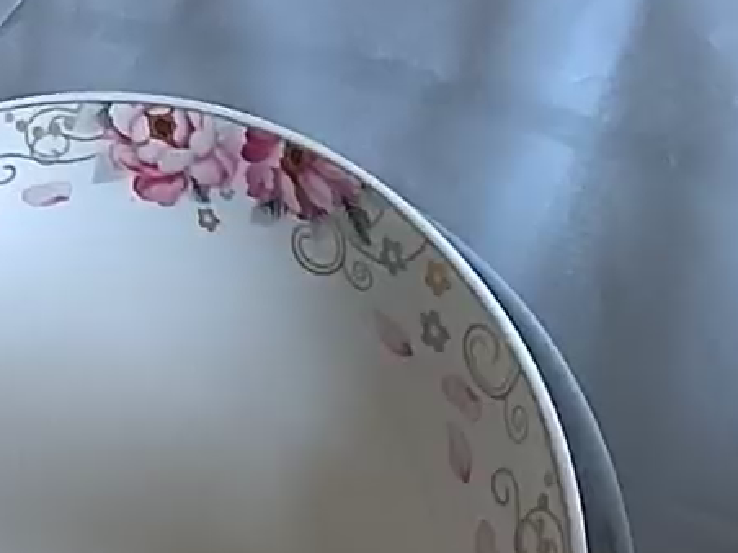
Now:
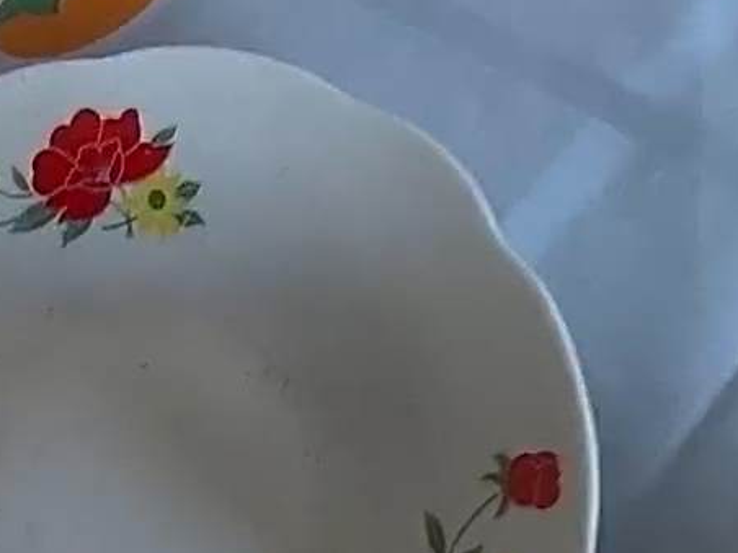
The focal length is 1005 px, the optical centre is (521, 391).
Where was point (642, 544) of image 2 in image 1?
out of view
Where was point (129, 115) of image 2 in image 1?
out of view
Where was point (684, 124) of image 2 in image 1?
out of view
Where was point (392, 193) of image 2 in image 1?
out of view
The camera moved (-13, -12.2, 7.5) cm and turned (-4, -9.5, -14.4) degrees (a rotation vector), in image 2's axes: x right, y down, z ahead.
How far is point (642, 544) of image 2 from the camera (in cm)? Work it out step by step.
In image 1: out of view, so can't triangulate
Estimated depth ≈ 15.5 cm
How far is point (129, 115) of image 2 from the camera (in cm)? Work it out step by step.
In image 1: out of view, so can't triangulate
Estimated depth ≈ 16.5 cm
